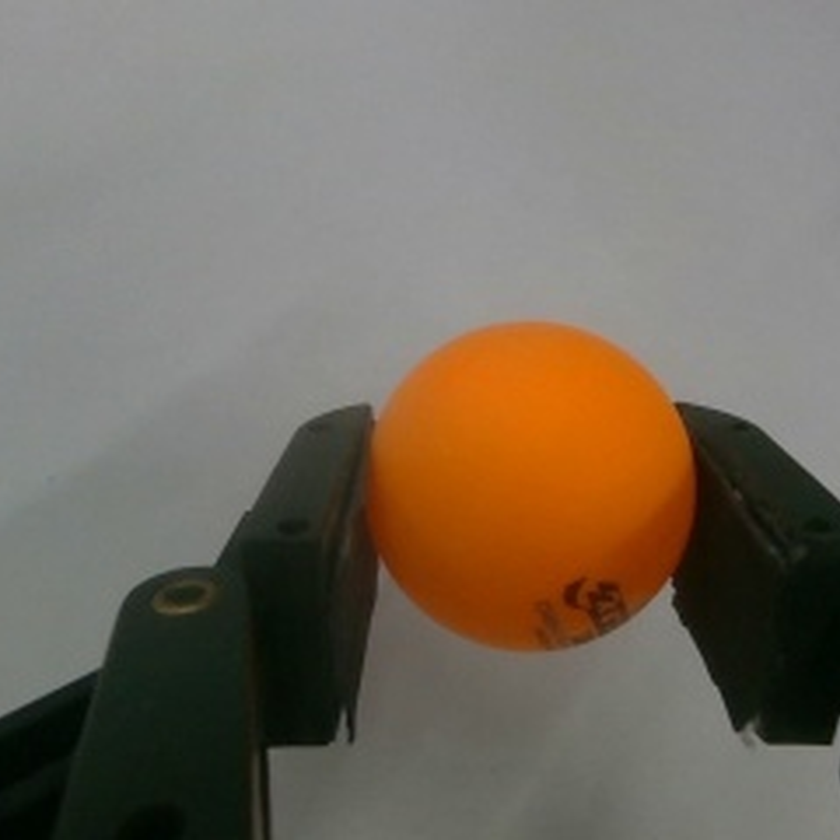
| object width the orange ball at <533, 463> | 3.4cm. |
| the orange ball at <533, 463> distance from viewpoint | 6.8cm. |
